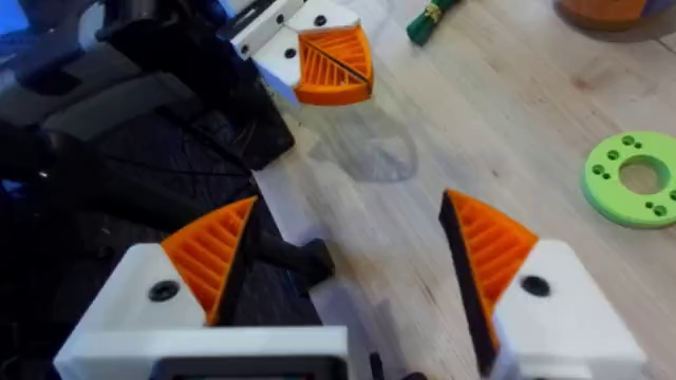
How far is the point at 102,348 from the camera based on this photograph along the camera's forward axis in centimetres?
9.7

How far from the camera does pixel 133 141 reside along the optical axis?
1.909 metres

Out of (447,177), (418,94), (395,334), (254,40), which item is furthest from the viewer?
(418,94)

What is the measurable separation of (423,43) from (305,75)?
9.92 inches

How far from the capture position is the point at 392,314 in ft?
1.306

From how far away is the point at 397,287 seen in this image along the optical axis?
40.7 cm

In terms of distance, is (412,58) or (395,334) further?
(412,58)

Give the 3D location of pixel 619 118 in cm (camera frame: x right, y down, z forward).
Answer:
(28.3, -6.7, 39.4)

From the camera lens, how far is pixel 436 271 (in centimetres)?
39.9

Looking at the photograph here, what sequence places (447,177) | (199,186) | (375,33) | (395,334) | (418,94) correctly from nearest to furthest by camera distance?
(395,334)
(447,177)
(418,94)
(375,33)
(199,186)

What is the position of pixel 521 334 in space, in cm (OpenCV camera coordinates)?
(4.7, 3.9, 10.1)

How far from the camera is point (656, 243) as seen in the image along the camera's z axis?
0.344m

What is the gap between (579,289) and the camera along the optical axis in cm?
11.3

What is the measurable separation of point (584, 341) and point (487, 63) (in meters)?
0.431

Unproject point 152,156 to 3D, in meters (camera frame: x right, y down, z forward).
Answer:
(-0.899, -0.131, 1.827)

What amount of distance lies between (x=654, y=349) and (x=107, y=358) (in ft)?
1.301

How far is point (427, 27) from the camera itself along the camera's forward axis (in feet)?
1.610

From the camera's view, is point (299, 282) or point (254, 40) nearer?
point (254, 40)

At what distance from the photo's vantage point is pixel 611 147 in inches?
14.50

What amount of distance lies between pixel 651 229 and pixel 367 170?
0.932ft

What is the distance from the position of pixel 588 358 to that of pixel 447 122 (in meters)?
0.387

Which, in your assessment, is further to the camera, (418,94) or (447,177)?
(418,94)
